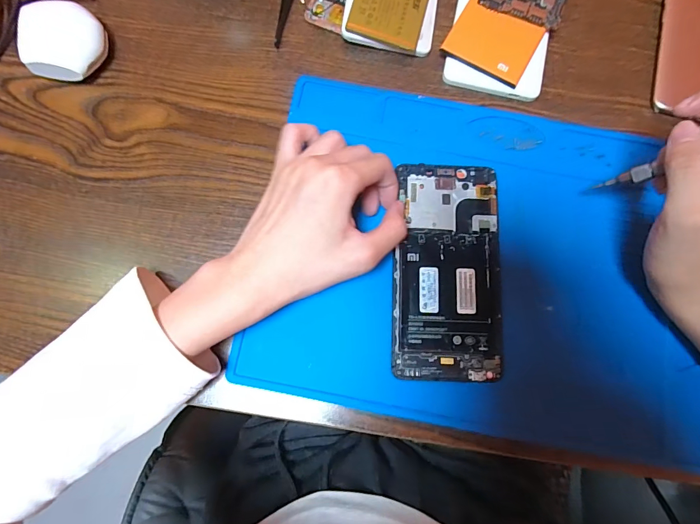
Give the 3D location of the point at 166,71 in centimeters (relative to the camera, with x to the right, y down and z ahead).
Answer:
(-14.2, -14.9, 29.6)

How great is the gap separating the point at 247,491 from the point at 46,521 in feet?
0.639

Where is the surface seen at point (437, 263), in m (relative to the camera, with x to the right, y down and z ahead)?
(0.061, 0.000, 0.264)

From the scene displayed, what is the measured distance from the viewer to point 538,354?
0.258 meters

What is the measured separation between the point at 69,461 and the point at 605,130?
427 millimetres

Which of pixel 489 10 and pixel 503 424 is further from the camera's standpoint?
pixel 489 10

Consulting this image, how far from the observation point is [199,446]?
50.0 centimetres

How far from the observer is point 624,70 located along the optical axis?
293mm

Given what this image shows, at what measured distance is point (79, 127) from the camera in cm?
29.0

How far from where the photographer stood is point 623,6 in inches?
12.01

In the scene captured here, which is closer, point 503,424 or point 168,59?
point 503,424

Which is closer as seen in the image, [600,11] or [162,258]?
[162,258]

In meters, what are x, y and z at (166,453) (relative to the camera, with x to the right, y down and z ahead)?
(-0.222, 0.231, 0.482)

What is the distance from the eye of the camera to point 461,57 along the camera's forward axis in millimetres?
285

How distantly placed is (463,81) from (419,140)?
60mm

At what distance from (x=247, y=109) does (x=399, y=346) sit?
0.681 feet

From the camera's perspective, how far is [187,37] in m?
0.302

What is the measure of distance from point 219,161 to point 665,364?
1.120 ft

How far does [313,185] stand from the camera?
0.714 feet

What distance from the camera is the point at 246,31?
301mm

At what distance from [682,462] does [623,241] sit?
14.7cm
